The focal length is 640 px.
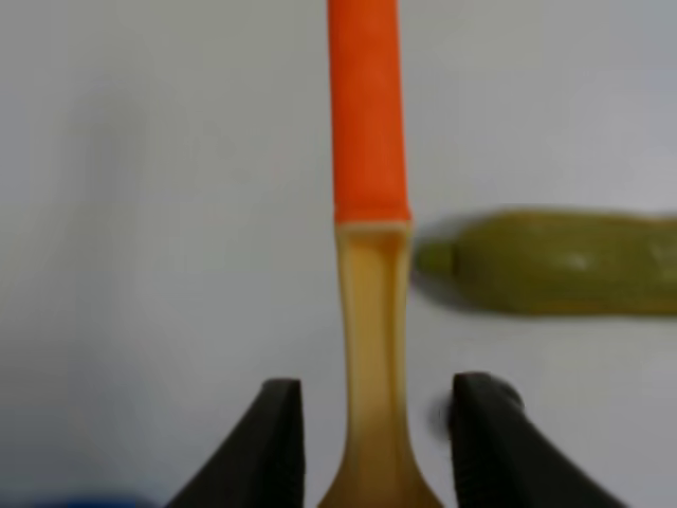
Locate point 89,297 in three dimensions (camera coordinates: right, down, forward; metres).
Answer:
(-0.104, 0.016, 0.263)

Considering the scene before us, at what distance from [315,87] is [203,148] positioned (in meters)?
0.056

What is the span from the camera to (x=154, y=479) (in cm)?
26.4

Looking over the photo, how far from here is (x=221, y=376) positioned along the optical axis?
0.881 feet

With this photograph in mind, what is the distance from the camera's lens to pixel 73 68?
268mm

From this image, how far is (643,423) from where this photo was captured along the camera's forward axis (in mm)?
293

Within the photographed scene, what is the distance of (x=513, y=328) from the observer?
28.9 cm

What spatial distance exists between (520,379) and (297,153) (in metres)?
0.141

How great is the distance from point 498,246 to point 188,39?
15.8 cm

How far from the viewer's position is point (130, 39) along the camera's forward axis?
27.4 cm

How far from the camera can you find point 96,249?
0.868 ft

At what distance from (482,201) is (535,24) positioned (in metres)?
0.088

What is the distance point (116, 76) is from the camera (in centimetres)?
27.2

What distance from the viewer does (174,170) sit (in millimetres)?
275

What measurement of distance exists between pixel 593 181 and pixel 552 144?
0.083 feet

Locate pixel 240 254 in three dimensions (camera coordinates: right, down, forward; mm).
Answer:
(-45, -1, 275)

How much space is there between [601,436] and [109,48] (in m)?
0.273

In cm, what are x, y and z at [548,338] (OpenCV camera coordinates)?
(9.2, 3.6, 29.0)
